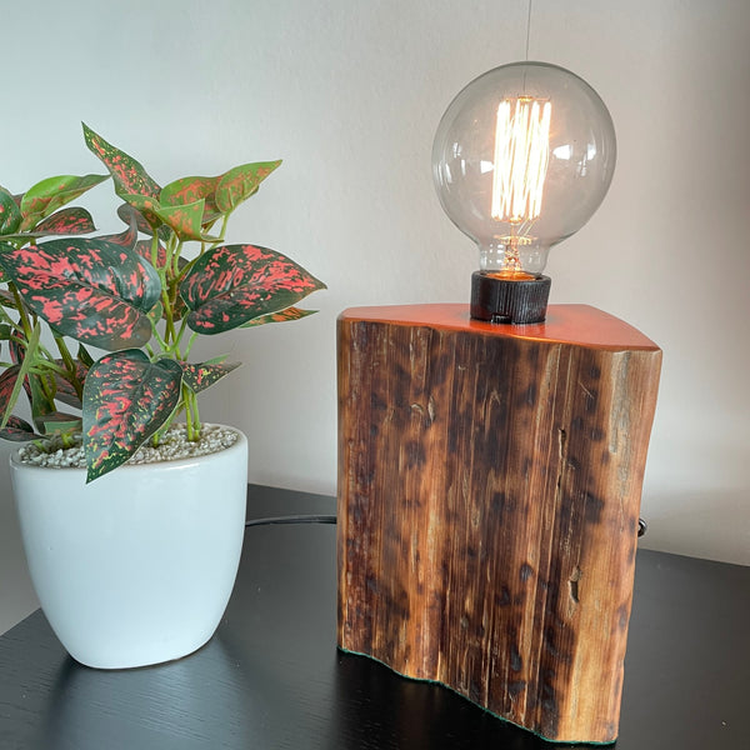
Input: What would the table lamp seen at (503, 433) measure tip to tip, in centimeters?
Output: Maybe 32 centimeters.
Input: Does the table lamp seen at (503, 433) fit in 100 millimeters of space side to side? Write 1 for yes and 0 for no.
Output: 0
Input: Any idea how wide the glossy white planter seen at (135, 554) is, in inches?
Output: Looks like 4 inches.
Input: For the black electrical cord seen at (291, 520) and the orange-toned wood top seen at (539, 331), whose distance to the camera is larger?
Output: My answer is the black electrical cord.
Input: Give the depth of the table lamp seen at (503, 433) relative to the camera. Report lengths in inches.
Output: Close to 20 inches.
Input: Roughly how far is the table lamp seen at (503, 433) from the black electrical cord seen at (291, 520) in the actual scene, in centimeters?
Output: About 24 centimeters.
